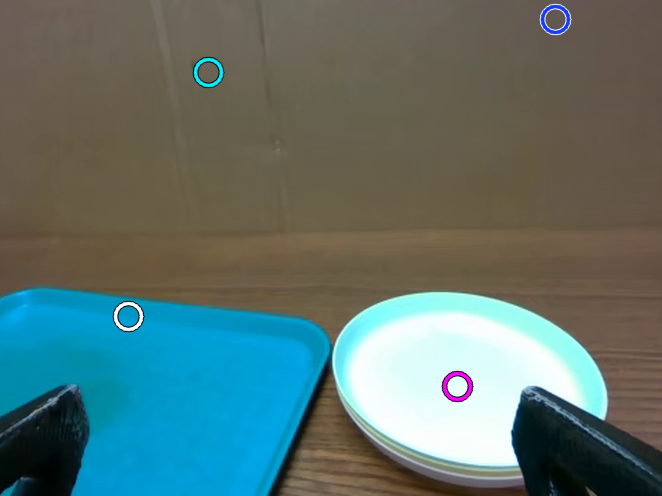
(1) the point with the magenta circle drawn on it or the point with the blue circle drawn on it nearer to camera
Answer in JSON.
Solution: {"answer": "point with the magenta circle drawn on it"}
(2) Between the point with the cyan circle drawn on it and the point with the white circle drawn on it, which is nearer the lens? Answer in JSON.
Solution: {"answer": "point with the white circle drawn on it"}
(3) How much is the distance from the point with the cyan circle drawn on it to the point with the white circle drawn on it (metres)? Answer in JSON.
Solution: {"answer_m": 0.326}
